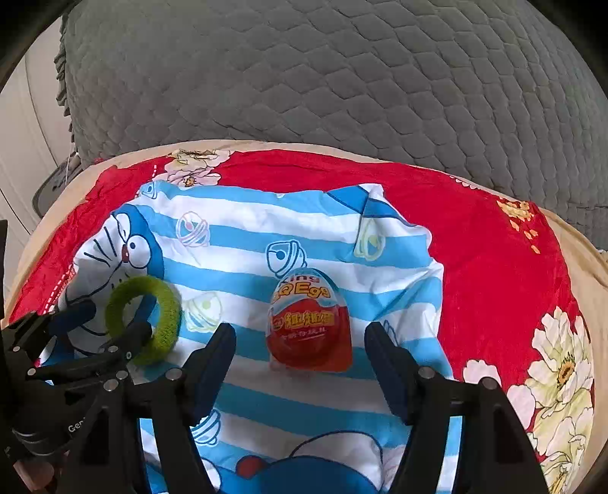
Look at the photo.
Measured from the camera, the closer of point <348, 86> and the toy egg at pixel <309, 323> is the toy egg at pixel <309, 323>.
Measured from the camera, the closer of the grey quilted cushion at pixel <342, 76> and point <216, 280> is point <216, 280>.
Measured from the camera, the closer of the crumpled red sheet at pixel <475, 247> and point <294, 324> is point <294, 324>.
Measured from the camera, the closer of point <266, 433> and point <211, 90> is point <266, 433>.
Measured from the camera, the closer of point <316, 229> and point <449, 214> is point <316, 229>.
